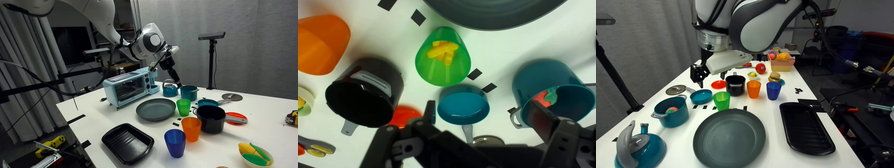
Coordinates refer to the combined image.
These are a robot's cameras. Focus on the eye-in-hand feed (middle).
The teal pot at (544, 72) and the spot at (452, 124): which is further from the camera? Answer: The spot at (452, 124)
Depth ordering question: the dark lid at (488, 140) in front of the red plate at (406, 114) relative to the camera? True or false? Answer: False
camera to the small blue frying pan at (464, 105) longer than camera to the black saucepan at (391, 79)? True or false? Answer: True
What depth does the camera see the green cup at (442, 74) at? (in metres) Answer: 0.279m
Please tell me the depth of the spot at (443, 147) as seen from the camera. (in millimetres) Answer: 86mm
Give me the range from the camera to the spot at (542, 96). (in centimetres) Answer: 31.6cm
